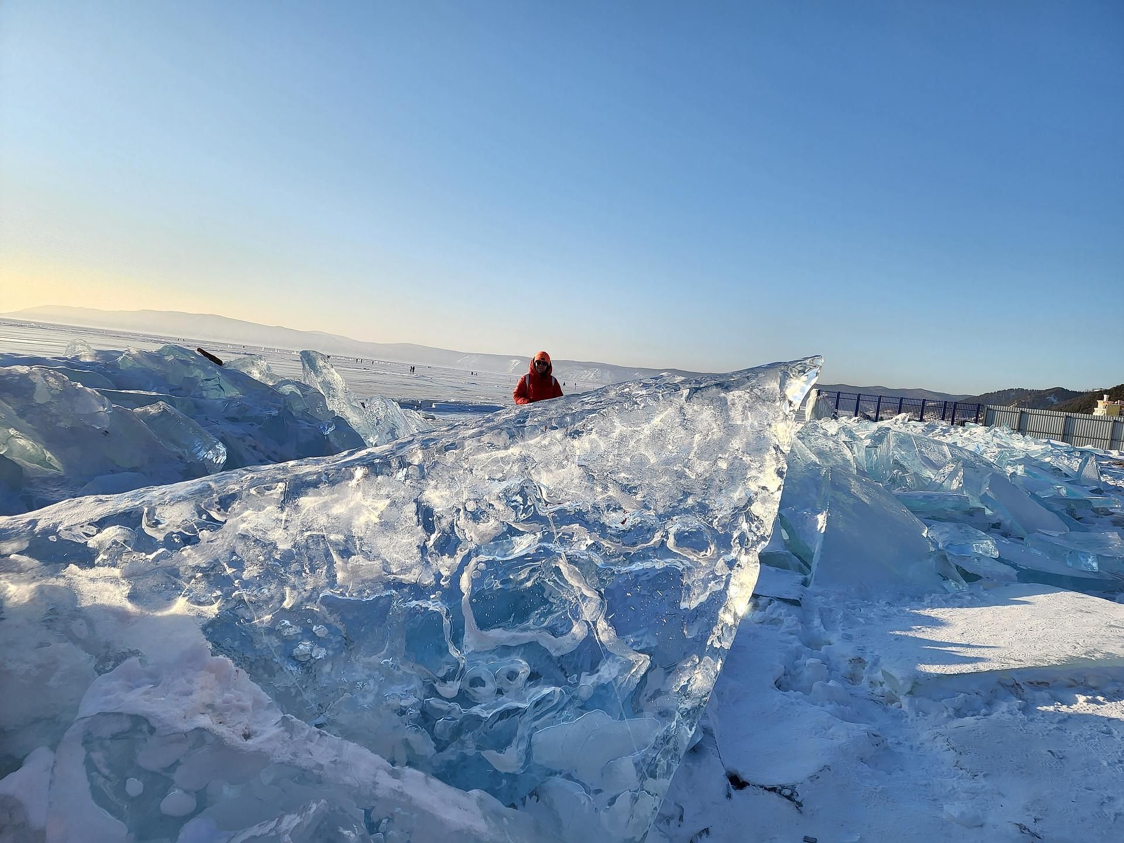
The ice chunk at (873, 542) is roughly 2.6 ft across.
